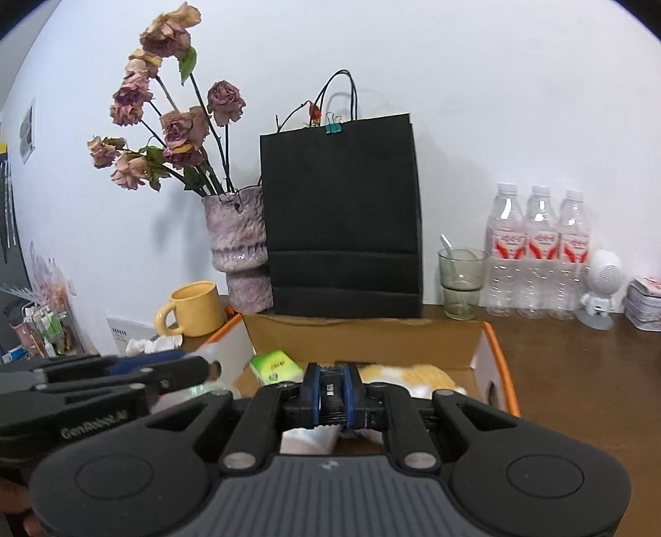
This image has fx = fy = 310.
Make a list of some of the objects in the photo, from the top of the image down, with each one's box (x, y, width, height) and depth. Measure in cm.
dried pink rose: [110, 71, 43, 55], 39.3 cm
dried pink rose: [207, 81, 39, 45], 36.9 cm
dried pink rose: [161, 106, 48, 44], 38.5 cm
teal binder clip: [325, 112, 17, 22], 41.4 cm
black paper bag: [260, 114, 162, 204], 45.1 cm
dried pink rose: [87, 136, 39, 33], 44.4 cm
dried pink rose: [163, 144, 41, 25], 41.0 cm
dried pink rose: [111, 151, 36, 39], 41.4 cm
clear plastic bottle: [485, 183, 40, 133], 42.8 cm
clear plastic bottle: [518, 186, 40, 133], 40.5 cm
ceramic flower vase: [202, 186, 71, 127], 52.1 cm
clear plastic bottle: [549, 190, 42, 130], 38.1 cm
glass cup: [438, 247, 49, 73], 46.1 cm
yellow mug: [154, 281, 72, 56], 51.6 cm
cardboard box: [200, 315, 320, 101], 35.5 cm
white crumpled tissue: [126, 335, 57, 22], 46.5 cm

